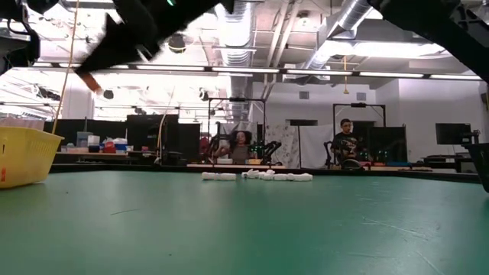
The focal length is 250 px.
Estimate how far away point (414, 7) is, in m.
0.356
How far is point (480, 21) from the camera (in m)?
0.348
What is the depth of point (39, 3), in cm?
44.3
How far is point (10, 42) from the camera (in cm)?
54.2
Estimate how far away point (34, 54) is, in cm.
58.8
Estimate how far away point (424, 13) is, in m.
0.356
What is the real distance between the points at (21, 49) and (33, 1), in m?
0.159
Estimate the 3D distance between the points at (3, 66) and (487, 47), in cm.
82.8
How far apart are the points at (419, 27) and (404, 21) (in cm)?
2.4
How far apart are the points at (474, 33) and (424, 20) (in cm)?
6.4
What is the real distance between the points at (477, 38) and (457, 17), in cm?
4.0
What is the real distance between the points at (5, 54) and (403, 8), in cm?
72.7
